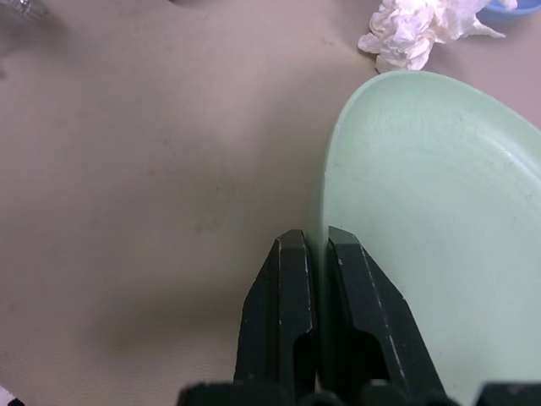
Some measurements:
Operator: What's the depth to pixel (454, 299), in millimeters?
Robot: It's roughly 126 mm from the lens.
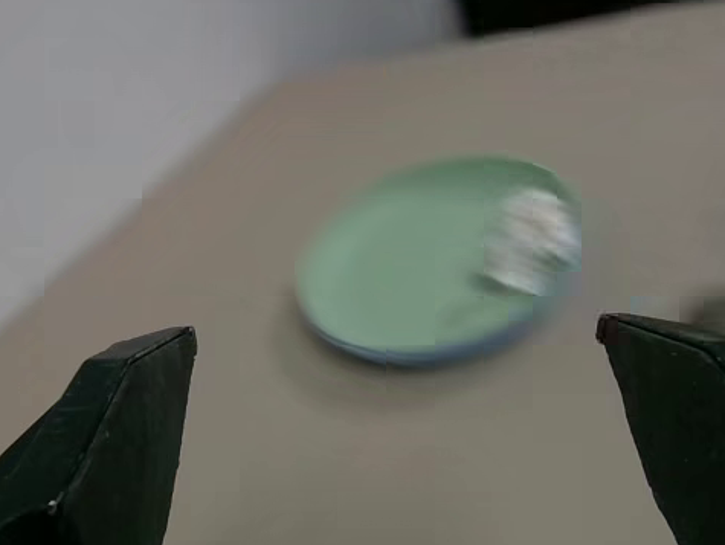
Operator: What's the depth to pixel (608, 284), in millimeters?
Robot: It's roughly 357 mm from the lens.
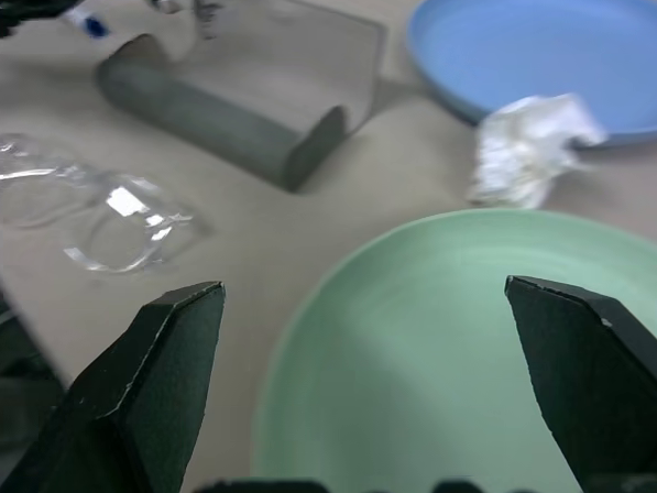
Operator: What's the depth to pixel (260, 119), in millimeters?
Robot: It's roughly 220 mm from the lens.
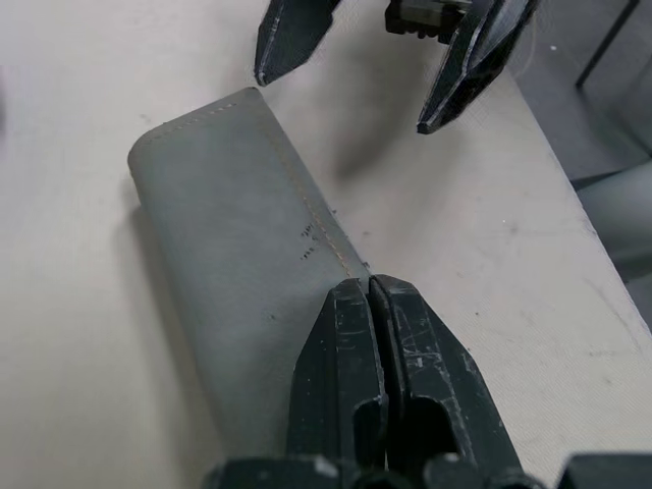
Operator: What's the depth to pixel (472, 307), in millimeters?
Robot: It's roughly 142 mm from the lens.
